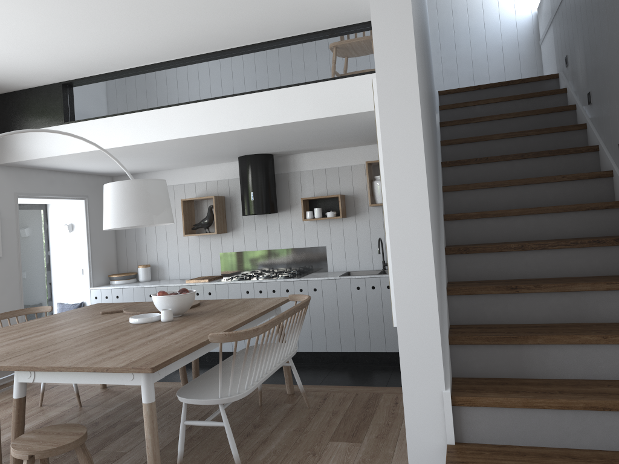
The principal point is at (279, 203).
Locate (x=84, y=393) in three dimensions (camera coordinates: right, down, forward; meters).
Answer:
(-1.69, 1.66, 4.66)

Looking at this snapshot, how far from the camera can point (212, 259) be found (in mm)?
6609

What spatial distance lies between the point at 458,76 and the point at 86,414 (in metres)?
4.79

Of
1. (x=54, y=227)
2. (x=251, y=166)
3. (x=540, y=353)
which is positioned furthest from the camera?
(x=54, y=227)

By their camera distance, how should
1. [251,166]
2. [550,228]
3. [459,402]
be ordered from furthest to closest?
[251,166]
[550,228]
[459,402]

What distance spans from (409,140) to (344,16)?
2.05 m

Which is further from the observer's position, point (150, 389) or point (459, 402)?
point (150, 389)

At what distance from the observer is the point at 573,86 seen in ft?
13.6

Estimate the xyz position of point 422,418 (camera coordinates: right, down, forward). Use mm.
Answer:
(606, 906, 2243)

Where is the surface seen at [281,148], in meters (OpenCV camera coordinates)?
(0.03, -0.59, 5.73)

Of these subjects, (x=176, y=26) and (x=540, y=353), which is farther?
(x=176, y=26)

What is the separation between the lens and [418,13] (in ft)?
9.16

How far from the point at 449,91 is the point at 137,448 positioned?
12.6 ft

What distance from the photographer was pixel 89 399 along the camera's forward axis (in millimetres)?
4490

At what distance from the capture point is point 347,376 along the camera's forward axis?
5.02 m

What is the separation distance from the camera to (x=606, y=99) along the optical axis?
3.31m

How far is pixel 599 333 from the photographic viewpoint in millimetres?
2322

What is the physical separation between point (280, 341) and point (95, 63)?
292 centimetres

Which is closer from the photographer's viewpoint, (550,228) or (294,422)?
(550,228)

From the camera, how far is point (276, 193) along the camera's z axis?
250 inches

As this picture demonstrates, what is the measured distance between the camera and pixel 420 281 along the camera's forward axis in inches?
88.7

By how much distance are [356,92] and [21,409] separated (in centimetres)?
305

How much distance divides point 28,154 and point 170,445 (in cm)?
320
